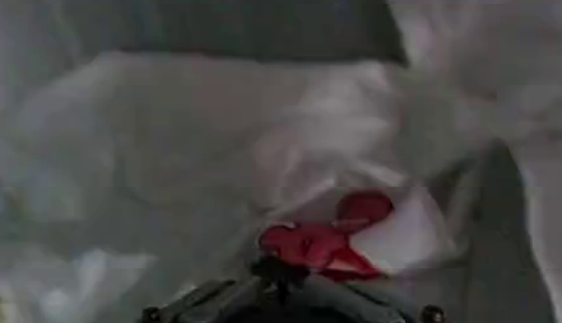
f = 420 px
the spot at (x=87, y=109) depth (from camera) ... 0.26 metres
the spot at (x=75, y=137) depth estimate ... 0.26 metres
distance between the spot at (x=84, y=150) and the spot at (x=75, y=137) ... 0.01 metres
